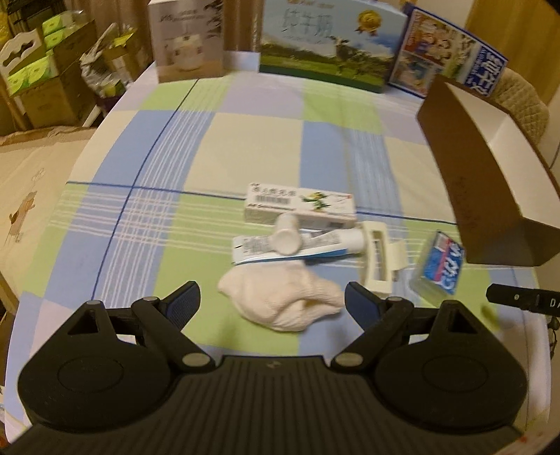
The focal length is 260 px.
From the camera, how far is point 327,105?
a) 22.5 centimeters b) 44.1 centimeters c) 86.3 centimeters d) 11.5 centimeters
b
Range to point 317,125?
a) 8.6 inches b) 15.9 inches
b
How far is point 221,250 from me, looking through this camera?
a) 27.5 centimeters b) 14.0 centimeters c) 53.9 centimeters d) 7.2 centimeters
a
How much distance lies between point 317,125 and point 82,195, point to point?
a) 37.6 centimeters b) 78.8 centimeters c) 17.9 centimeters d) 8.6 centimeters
a
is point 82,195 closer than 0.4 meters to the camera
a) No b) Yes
b
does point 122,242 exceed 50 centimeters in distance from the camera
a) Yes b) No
b
